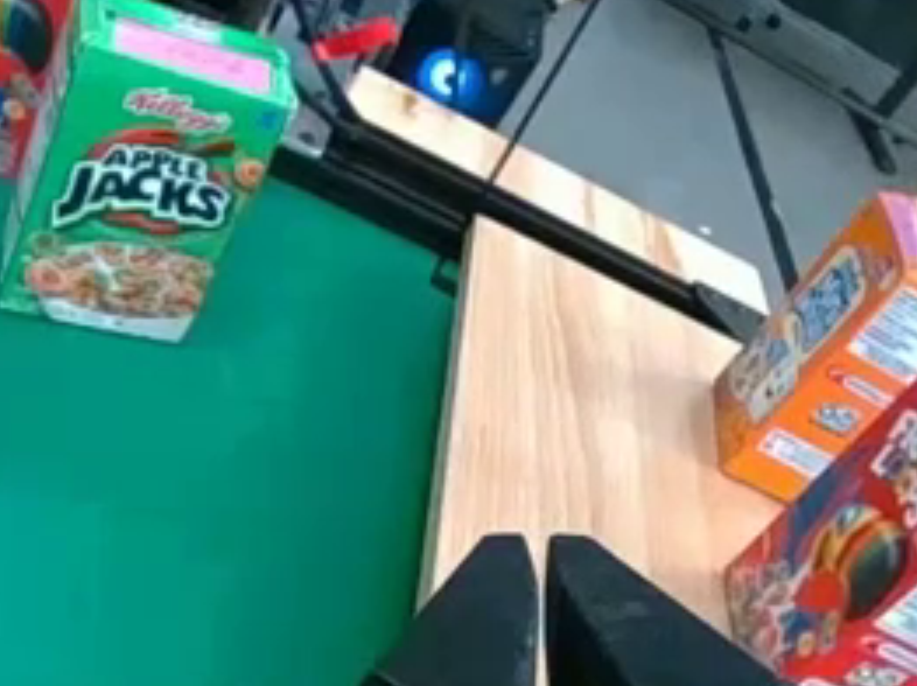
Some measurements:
Question: will need to grip the green cereal box @ (159,131), how wide is it
(in centimetres) No need to be exact. Tell me briefly.
Answer: roughly 8 centimeters

Question: Estimate how far from the lens the green cereal box @ (159,131) is. (in centimetres) No need to be exact. Tell me briefly.
Answer: About 39 centimeters.

